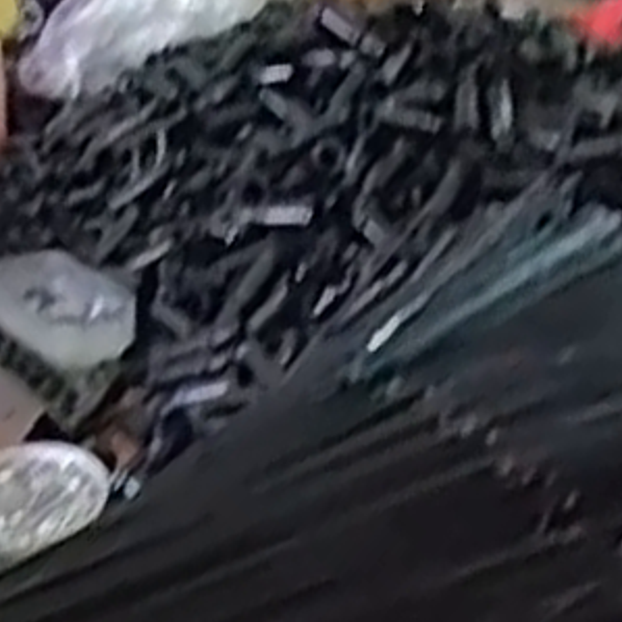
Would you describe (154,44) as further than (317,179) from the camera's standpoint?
Yes

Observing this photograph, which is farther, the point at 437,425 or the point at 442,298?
the point at 442,298

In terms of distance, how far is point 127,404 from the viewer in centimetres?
88.5

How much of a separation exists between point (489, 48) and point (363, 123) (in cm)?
11.4

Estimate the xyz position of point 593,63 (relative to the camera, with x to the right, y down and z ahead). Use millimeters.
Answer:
(201, -177, 1068)

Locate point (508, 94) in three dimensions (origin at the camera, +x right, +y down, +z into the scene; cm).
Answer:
(13.3, -14.7, 101.0)

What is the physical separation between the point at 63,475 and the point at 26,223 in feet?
1.08

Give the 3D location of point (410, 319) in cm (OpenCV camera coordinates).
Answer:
(5.3, 0.4, 79.3)

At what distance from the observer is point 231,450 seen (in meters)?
0.67

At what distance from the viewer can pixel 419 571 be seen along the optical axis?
627 millimetres

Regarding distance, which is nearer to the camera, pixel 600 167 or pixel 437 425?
pixel 437 425

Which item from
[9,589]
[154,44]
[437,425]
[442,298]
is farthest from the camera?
[154,44]

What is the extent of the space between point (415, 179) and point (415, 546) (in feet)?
1.24

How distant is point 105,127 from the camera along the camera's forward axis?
3.631ft

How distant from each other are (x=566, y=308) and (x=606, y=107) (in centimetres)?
31.4

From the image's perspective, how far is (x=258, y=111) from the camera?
1055 mm

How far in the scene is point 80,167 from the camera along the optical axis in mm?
1097

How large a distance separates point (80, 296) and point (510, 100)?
12.57 inches

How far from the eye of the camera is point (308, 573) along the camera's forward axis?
2.036ft

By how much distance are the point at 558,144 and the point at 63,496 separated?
0.41 m

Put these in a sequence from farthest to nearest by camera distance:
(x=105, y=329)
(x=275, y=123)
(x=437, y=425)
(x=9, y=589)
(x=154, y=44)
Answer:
(x=154, y=44) > (x=275, y=123) > (x=105, y=329) > (x=437, y=425) > (x=9, y=589)

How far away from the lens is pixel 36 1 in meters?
1.27

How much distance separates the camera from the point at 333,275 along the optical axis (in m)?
0.92
